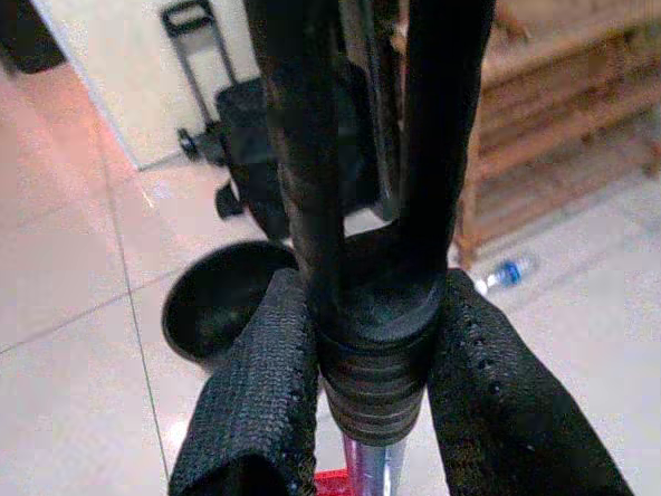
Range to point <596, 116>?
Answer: 82.8cm
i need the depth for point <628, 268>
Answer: 87.5cm
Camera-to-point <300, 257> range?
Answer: 7.0cm
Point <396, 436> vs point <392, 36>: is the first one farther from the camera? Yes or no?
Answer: No
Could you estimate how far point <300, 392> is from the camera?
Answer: 6.4cm
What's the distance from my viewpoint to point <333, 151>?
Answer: 6.1cm
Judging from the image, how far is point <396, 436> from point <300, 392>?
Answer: 5.4cm
